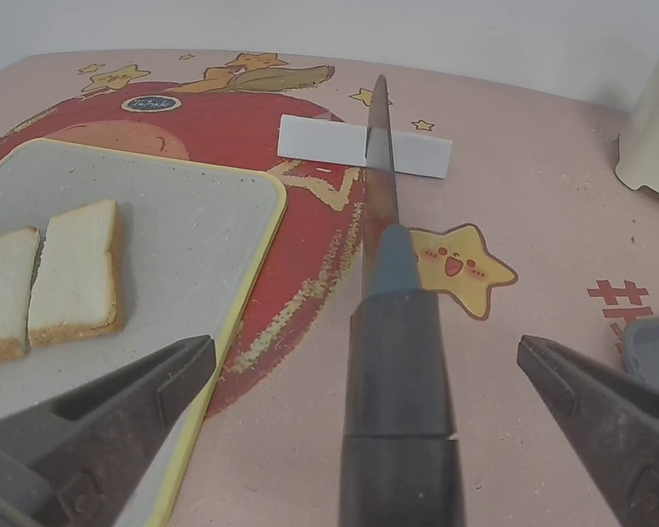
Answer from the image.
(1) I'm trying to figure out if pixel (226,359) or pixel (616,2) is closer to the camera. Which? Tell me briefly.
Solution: Pixel (226,359) is nearer.
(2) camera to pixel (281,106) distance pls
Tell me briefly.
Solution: Its depth is about 26.4 centimetres.
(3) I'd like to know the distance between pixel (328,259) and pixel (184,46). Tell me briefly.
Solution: roughly 40.6 centimetres
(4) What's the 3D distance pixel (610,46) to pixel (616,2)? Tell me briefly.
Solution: Around 6.0 centimetres.
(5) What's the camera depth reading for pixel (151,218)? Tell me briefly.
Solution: Roughly 17.2 centimetres from the viewpoint.
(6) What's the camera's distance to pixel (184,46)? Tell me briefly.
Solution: Somewhere near 36.3 centimetres.
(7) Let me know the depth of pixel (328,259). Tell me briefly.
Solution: Depth: 16.4 centimetres.
